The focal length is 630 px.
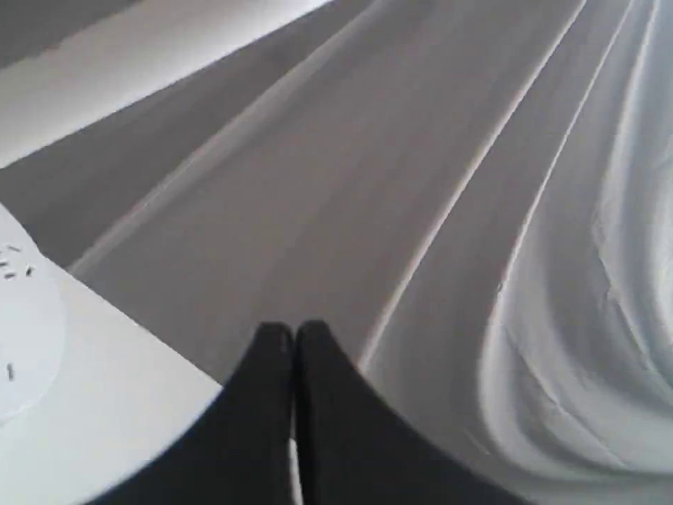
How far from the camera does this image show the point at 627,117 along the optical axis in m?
1.376

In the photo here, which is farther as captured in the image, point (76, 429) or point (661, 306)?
point (661, 306)

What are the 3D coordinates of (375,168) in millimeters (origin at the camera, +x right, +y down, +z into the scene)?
(75, -163, 1226)

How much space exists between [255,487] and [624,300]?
1805mm

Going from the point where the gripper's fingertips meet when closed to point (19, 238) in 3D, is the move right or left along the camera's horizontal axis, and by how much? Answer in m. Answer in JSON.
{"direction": "left", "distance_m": 0.151}

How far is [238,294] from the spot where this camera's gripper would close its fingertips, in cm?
117.8

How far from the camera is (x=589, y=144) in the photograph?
1376 mm

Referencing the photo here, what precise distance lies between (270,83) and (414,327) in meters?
0.712

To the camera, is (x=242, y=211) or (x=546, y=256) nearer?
(x=242, y=211)

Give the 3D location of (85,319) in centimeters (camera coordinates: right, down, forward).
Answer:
(-15.0, 4.0, 37.0)

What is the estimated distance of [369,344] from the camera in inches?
58.07

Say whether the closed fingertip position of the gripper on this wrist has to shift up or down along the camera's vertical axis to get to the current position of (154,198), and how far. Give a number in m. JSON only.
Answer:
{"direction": "up", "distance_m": 0.120}

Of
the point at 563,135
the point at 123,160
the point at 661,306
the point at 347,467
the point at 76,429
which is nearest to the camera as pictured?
the point at 347,467

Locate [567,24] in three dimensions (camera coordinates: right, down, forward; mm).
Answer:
(429, -425, 1200)

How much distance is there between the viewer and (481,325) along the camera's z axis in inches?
62.18

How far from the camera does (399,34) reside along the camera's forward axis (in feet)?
3.617

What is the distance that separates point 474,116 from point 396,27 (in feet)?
0.811

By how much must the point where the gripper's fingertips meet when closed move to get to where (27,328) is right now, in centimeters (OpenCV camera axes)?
(-13.1, 1.2, 15.4)

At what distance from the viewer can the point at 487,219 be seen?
4.576ft

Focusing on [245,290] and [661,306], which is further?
[661,306]

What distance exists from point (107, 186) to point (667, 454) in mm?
1962

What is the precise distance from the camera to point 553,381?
5.922 feet

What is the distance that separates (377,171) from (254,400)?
1160 millimetres

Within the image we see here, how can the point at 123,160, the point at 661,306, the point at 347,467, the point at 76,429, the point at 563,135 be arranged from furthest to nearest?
the point at 661,306
the point at 563,135
the point at 123,160
the point at 76,429
the point at 347,467

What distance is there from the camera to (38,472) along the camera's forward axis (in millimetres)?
280

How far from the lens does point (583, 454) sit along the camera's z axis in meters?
2.030

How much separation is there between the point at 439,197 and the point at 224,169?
454mm
